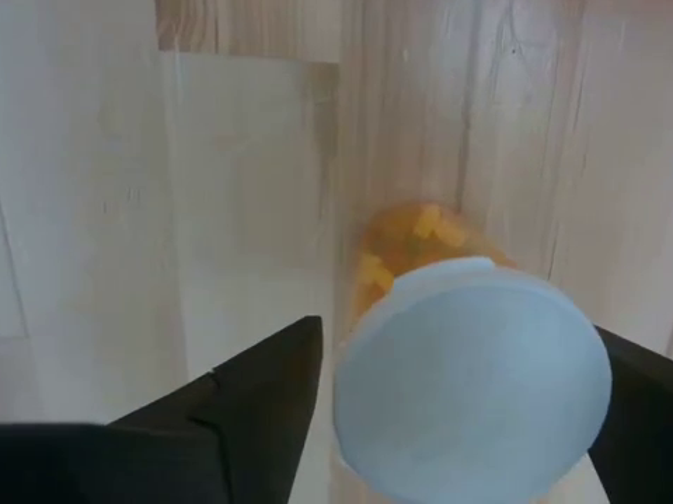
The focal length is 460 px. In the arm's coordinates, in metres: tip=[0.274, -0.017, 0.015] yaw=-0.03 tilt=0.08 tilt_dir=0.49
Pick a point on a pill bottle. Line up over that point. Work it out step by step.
Pill bottle: pixel (467, 367)
Spot straight below the gripper: (437, 331)
Error right in the image ≈ -0.001 m
Error up in the image ≈ 0.013 m, ignoring height (the point only appears below the landing spot because of the viewpoint)
Image right, in the arm's axes = (cos(yaw), sin(yaw)) = (cos(-0.03), sin(-0.03)) = (1.000, -0.030)
Image up, in the arm's axes = (-sin(yaw), cos(yaw)) = (0.030, 1.000)
Move = error right × image right + error up × image up = -0.001 × (1.000, -0.030) + 0.013 × (0.030, 1.000) = (-0.001, 0.013) m
New position = tip + move = (0.274, -0.017) + (-0.001, 0.013) = (0.273, -0.004) m
Length of the move = √((-0.001)² + 0.013²) = 0.013 m
Lined up to begin with (within 0.02 m)? 0.013 < 0.02, so yes
